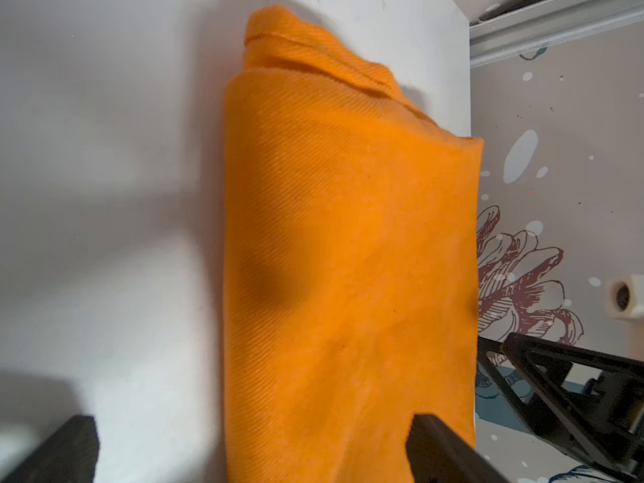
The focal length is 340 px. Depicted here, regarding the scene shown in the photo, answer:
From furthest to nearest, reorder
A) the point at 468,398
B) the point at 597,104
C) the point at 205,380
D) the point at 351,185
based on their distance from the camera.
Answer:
the point at 597,104
the point at 468,398
the point at 351,185
the point at 205,380

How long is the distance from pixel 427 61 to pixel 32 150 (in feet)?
1.085

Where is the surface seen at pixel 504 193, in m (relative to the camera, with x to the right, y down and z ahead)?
(0.244, -0.064, 0.534)

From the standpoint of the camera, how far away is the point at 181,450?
11.4 cm

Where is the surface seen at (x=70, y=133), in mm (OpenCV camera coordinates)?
(-67, -27, 80)

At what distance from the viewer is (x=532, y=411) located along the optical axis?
0.851 feet

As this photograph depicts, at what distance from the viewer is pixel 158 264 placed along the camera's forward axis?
10.4 cm

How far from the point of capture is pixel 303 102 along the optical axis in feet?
0.386

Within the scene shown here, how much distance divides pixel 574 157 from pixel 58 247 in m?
0.563

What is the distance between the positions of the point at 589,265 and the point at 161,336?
54.3cm

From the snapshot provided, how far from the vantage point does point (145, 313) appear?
101mm

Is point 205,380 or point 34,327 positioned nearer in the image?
point 34,327

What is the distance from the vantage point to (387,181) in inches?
6.63

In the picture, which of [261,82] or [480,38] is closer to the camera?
[261,82]

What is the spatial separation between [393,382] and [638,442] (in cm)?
13.9

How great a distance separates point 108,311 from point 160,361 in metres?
0.025

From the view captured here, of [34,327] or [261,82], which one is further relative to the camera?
[261,82]

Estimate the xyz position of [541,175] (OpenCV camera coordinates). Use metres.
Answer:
(0.276, -0.082, 0.511)

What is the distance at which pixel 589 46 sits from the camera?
18.53 inches

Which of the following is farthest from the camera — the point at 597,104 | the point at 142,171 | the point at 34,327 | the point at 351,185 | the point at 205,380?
the point at 597,104

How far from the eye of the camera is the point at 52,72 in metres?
0.076

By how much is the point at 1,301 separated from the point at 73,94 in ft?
0.173

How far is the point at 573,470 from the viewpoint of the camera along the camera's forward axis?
541mm
